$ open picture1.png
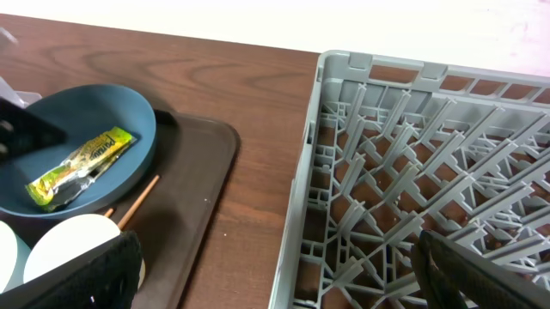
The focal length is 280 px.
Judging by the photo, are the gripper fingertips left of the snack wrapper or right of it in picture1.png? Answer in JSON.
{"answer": "right"}
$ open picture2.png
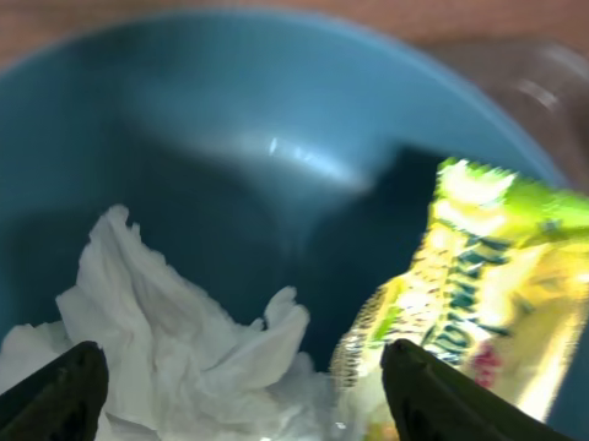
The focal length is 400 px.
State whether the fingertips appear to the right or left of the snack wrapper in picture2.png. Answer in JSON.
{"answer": "left"}
